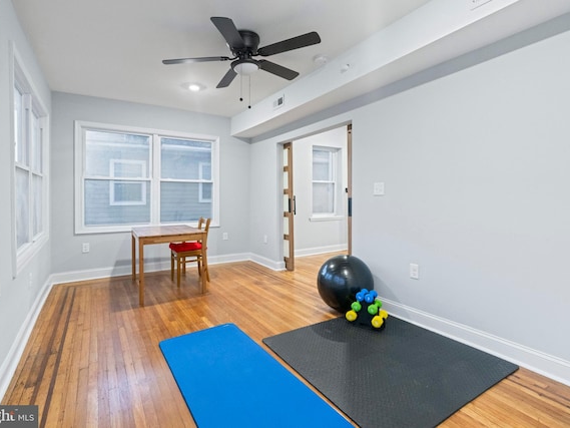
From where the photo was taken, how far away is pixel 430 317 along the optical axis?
2.60m

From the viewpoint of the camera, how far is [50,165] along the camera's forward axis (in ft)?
13.3

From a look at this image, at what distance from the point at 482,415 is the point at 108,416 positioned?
6.32 feet

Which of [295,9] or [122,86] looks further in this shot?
[122,86]

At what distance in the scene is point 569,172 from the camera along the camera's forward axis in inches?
72.5

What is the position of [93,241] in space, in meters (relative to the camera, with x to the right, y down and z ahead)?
(-2.68, 0.38, 4.35)

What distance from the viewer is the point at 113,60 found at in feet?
10.4

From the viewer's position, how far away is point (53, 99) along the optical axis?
4070mm

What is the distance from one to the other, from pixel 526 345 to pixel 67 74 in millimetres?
4999

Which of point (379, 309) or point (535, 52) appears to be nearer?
point (535, 52)

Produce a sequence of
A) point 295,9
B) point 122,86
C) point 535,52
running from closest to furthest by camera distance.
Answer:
point 535,52, point 295,9, point 122,86

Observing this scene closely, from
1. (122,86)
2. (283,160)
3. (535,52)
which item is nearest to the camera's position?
(535,52)

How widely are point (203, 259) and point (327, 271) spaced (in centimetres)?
152

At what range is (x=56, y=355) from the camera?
223cm

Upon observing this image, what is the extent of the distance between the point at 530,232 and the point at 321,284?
5.51ft

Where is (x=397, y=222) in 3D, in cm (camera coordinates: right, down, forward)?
(106, 7, 289)

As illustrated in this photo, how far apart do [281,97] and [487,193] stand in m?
2.67

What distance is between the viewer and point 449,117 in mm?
2458

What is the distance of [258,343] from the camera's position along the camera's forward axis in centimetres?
238

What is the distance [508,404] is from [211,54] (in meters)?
3.57

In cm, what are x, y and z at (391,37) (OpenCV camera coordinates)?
(86, -143, 248)

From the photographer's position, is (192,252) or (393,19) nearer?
(393,19)

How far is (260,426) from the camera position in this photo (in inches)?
58.6
